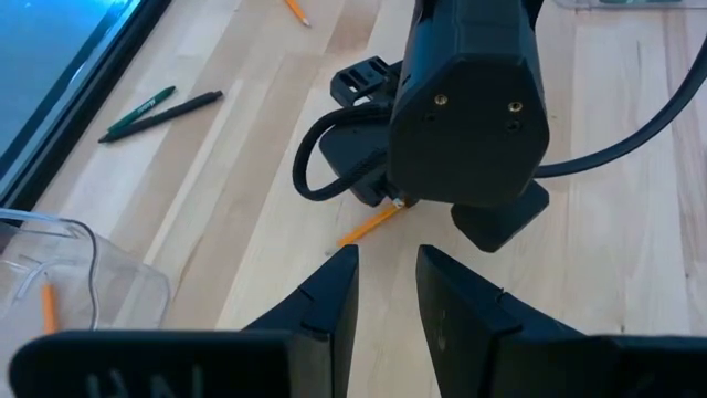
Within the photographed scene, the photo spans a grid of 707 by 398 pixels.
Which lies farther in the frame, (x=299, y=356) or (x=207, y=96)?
(x=207, y=96)

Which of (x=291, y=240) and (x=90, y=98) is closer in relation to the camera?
(x=291, y=240)

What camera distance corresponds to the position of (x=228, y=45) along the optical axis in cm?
45.2

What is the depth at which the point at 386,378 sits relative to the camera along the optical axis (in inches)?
11.22

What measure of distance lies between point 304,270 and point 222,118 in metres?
0.20

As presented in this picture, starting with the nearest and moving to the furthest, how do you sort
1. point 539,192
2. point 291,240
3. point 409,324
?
1. point 539,192
2. point 409,324
3. point 291,240

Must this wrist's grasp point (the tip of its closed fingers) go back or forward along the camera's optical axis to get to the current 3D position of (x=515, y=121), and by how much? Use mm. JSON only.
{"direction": "forward", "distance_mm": 23}

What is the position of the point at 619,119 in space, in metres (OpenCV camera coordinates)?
(0.272, -0.086, 0.367)

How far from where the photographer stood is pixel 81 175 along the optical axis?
0.39m

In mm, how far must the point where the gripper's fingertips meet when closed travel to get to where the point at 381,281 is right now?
214

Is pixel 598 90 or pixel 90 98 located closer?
pixel 598 90

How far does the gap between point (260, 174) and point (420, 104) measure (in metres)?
0.27

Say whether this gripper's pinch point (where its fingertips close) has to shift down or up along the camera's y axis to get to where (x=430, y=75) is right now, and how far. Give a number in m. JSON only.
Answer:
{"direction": "up", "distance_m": 0.066}

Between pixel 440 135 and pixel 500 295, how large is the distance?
8.4 cm

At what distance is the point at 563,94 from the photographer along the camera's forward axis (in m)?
0.39

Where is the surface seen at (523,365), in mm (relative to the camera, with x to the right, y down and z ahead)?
(23, 23, 50)

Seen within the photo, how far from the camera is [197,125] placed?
40.4 cm

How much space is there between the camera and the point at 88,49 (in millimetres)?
449

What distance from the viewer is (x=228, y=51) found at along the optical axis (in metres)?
0.45

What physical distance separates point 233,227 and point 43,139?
0.809 ft

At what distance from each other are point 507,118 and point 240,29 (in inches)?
17.25

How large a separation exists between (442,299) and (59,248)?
0.42m

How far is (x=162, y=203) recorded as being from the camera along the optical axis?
1.199 ft

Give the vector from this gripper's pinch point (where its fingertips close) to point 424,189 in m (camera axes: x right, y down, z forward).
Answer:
(0.020, -0.025, 0.049)

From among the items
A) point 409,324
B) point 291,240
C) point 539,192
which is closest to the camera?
point 539,192

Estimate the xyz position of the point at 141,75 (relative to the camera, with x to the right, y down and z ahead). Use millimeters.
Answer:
(-268, -158, 442)

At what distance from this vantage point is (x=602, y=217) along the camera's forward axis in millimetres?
326
